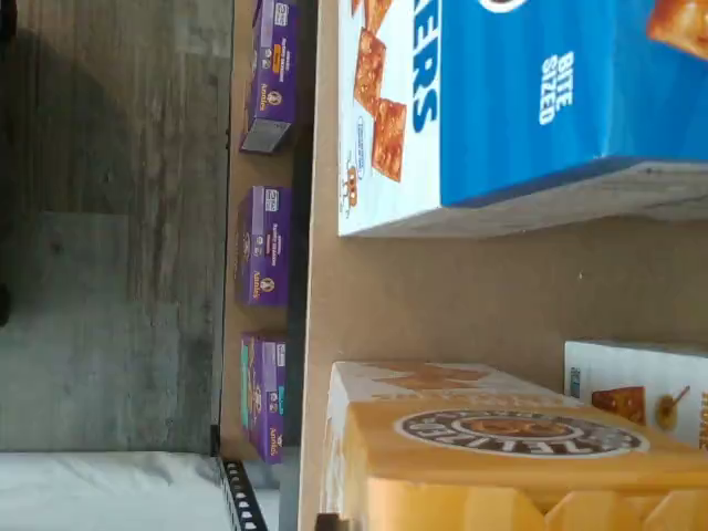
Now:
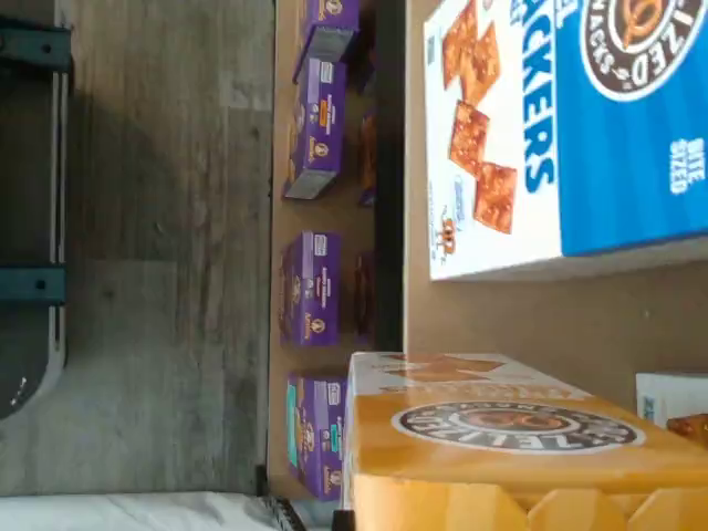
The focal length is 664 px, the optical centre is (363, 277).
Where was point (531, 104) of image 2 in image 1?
[420, 26]
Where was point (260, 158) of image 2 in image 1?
[219, 108]
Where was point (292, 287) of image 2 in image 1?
[243, 244]
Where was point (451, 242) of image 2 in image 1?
[354, 193]
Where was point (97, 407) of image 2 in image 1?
[45, 364]
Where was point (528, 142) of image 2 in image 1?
[416, 71]
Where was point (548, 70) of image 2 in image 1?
out of view
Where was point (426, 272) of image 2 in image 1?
[335, 228]
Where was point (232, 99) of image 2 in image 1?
[189, 43]
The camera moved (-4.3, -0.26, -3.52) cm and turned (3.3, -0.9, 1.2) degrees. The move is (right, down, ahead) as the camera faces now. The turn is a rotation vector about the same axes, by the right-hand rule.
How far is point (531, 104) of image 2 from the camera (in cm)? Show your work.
In image 1: (420, 26)
Lens distortion: small
Without the rotation = (420, 26) rotated by (-3.3, 0.9, -1.2) degrees = (425, 67)
Shift in x = 425 - 531 = -106 px
Pixels from centre = 425 - 363 = 62 px
Depth = (focal length · move right - pixels from centre · move ahead) / shift = (664 · (-4.3) - 62 · (-3.52)) / (-106) = (-2855.2 - (-218.24)) / (-106) = -2636.96 / (-106) = 24.9 cm
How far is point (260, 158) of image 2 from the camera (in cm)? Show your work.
In image 1: (219, 108)
Lens distortion: small
Without the rotation = (219, 108) rotated by (-3.3, 0.9, -1.2) degrees = (229, 152)
Shift in x = 229 - 260 = -31 px
Pixels from centre = 229 - 363 = -134 px
Depth = (focal length · move right - pixels from centre · move ahead) / shift = (664 · (-4.3) - (-134) · (-3.52)) / (-31) = (-2855.2 - 471.68) / (-31) = -3326.88 / (-31) = 107.3 cm
